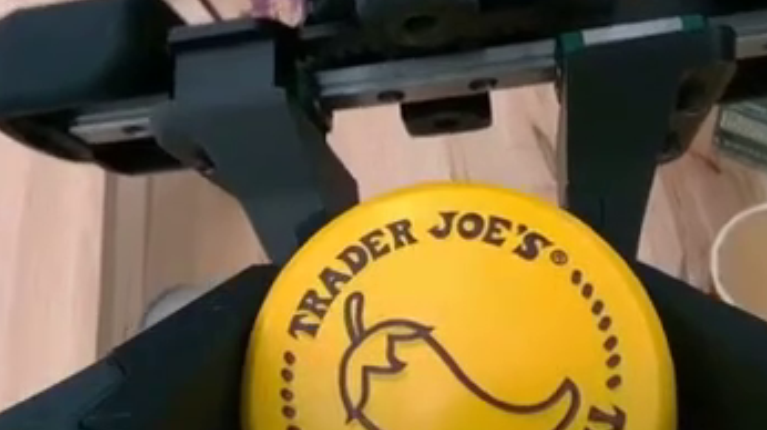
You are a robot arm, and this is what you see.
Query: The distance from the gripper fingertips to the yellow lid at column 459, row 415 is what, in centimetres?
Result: 3.5 cm.
